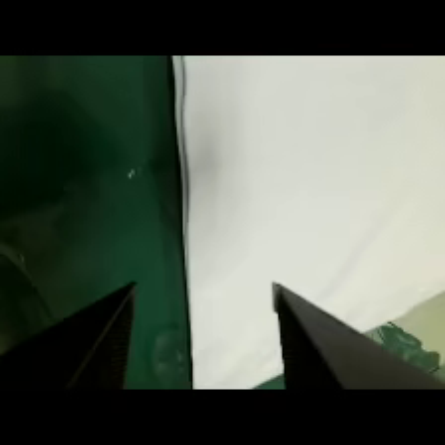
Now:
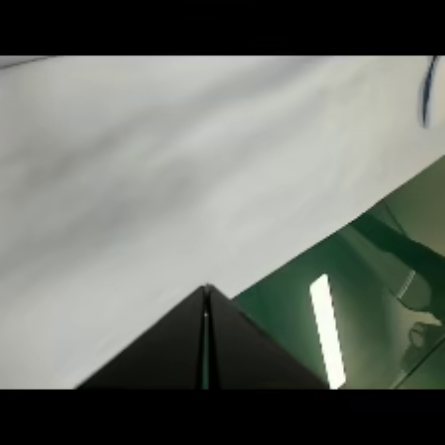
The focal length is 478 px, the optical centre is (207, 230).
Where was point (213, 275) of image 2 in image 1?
[444, 179]
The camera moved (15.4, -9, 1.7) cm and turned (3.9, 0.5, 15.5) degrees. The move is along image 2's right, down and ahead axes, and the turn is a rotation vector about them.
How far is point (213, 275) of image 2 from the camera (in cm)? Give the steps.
Match in image 1: (444, 179)
Lens distortion: small
Without the rotation = (444, 179) rotated by (-3.9, -0.5, -15.5) degrees = (419, 151)
Shift in x = 419 - 213 = 206 px
Pixels from centre = 419 - 207 = 212 px
Depth = (focal length * move right - pixels from centre * move ahead) / shift = (478 * 15.4 - 212 * 1.7) / 206 = (7361.2 - 360.4) / 206 = 7000.8 / 206 = 34.0 cm
